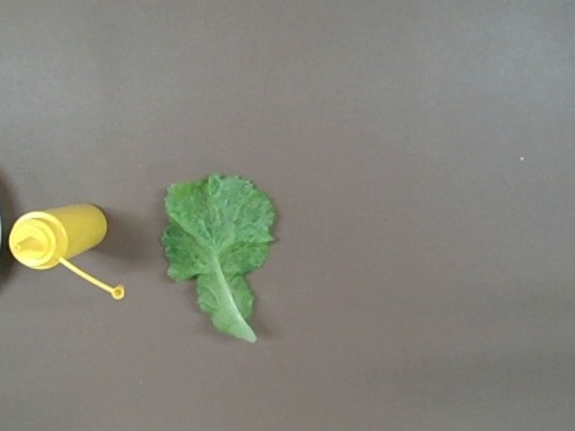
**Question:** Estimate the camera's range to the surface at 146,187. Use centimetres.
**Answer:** 61.0

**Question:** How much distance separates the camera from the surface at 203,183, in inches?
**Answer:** 23.8

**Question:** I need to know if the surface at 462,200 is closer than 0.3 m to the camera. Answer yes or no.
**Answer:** no

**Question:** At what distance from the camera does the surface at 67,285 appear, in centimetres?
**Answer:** 61.5

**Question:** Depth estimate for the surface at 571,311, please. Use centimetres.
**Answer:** 64.2

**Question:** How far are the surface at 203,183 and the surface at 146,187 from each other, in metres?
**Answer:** 0.060

